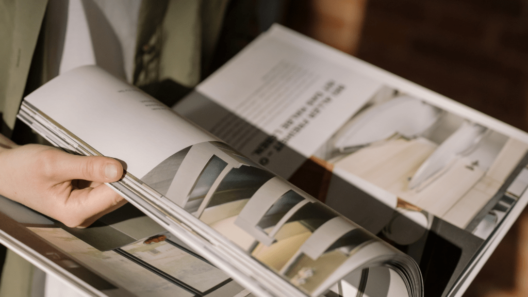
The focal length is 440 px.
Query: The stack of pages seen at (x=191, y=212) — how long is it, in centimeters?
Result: 32.0 cm.
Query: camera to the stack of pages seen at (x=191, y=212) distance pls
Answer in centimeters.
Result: 30.7 cm.
